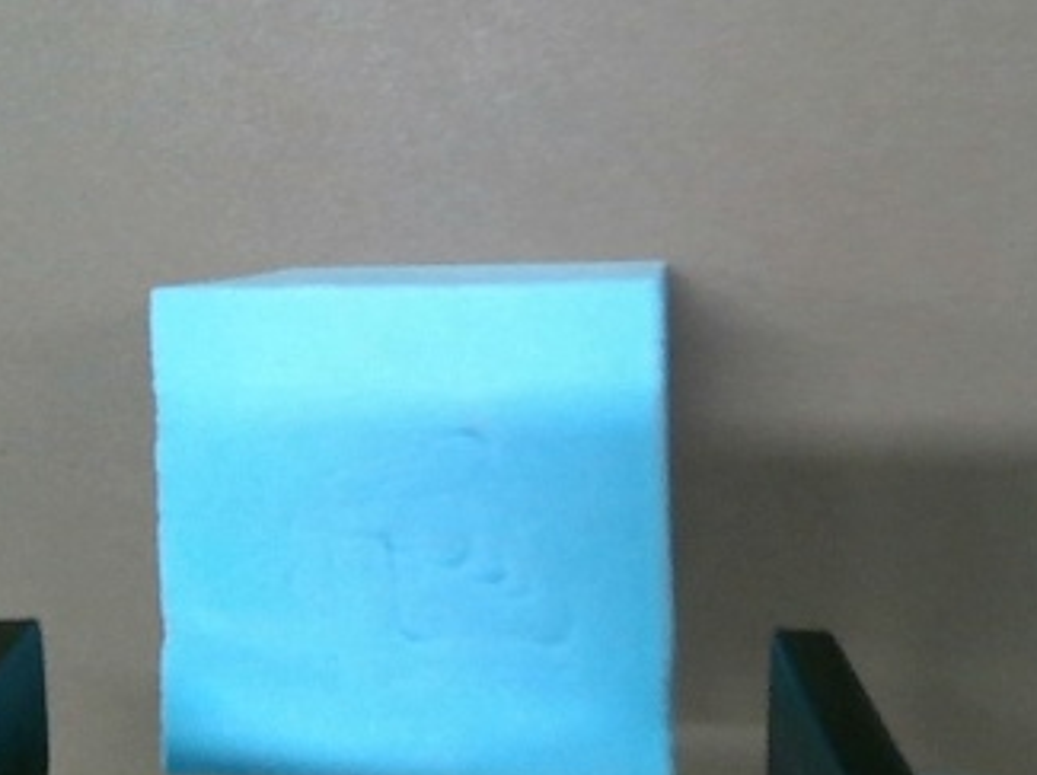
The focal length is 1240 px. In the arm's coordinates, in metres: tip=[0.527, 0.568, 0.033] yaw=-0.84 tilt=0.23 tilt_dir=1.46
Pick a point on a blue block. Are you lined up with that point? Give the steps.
Blue block: at (413, 527)
Going straight down, the gripper lands at: (418, 655)
Gap right in the picture ≈ 0.004 m
Gap up in the picture ≈ 0.021 m
Picture right, in the arm's axes = (cos(yaw), sin(yaw)) = (cos(-0.84), sin(-0.84)) = (0.667, -0.745)
Picture up, in the arm's axes = (-sin(yaw), cos(yaw)) = (0.745, 0.667)
Move = gap right × picture right + gap up × picture up = 0.004 × (0.667, -0.745) + 0.021 × (0.745, 0.667) = (0.018, 0.011) m
Target = tip + move = (0.527, 0.568) + (0.018, 0.011) = (0.545, 0.579) m
Length of the move = √(0.018² + 0.011²) = 0.021 m
Lined up (within 0.02 m)? 0.021 ≥ 0.02, so no
